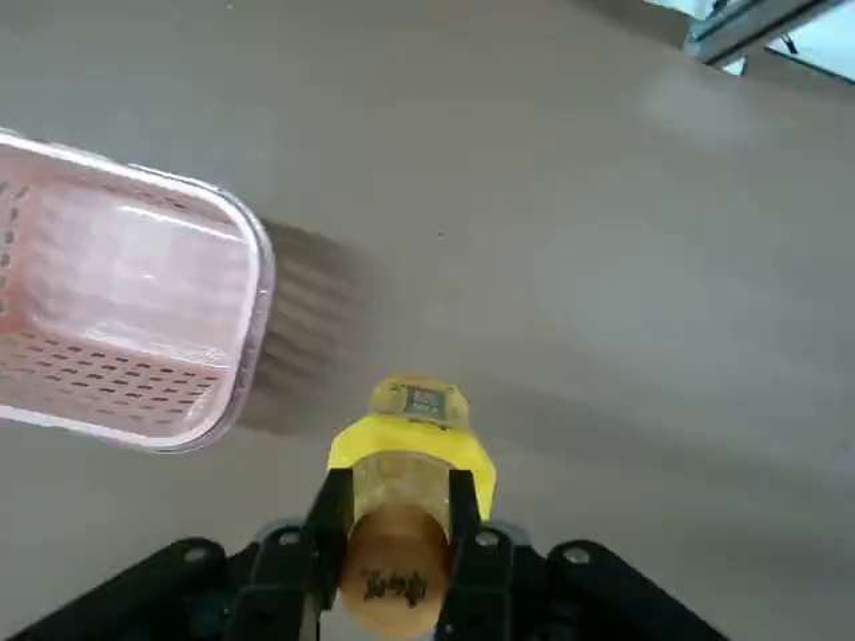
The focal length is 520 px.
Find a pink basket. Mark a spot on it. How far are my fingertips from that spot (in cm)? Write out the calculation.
Where the fingertips would meet: at (402, 496), depth ≈ 15.6 cm
Pink basket: at (138, 270), depth ≈ 52.0 cm
Forward = object depth - fingertip depth = 52.0 - 15.6 = 36.4 cm
Right of the fingertips ≈ -28.6 cm
Down from the fingertips ≈ -10.9 cm
Straight-line distance = √(forward² + right² + down²) = √(36.4² + (-28.6)² + (-10.9)²) = 47.6 cm
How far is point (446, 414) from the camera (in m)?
0.209
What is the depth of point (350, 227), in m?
0.545
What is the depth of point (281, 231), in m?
0.538
